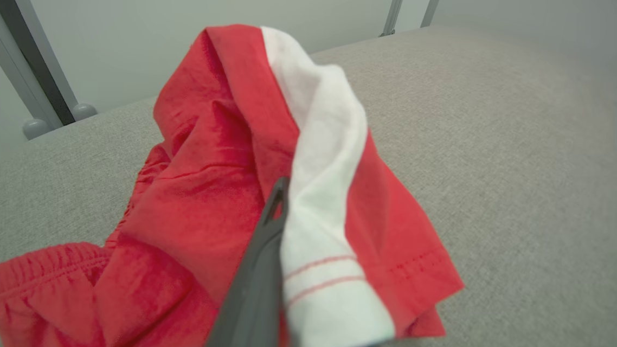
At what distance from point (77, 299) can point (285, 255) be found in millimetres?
101

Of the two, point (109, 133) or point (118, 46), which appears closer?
point (109, 133)

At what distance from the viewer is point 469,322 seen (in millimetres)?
147

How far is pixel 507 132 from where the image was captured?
11.00 inches

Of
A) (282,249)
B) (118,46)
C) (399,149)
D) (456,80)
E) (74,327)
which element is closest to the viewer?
(282,249)

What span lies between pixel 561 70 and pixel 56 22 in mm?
818

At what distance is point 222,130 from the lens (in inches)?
4.85

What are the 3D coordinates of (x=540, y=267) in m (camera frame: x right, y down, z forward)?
(0.153, 0.062, 0.176)

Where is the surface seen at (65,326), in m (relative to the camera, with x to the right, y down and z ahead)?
(-0.095, 0.060, 0.094)

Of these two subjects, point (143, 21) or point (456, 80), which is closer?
point (456, 80)

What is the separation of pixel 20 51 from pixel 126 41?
15.6 centimetres

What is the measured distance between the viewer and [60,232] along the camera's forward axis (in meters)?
0.17

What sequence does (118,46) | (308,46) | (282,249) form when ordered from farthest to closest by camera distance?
1. (308,46)
2. (118,46)
3. (282,249)

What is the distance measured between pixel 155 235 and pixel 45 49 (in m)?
0.51

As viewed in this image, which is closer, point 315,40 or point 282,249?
point 282,249

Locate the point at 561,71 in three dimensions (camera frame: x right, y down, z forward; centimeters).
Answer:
(41.8, -16.9, 43.5)

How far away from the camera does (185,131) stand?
0.14 meters

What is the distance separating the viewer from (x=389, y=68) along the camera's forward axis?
14.58 inches

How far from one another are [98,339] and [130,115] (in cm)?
25.0

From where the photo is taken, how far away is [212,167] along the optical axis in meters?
0.12

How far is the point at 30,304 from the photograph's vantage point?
94 mm

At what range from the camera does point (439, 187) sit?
0.702ft

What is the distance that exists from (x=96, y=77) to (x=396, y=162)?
1.785ft
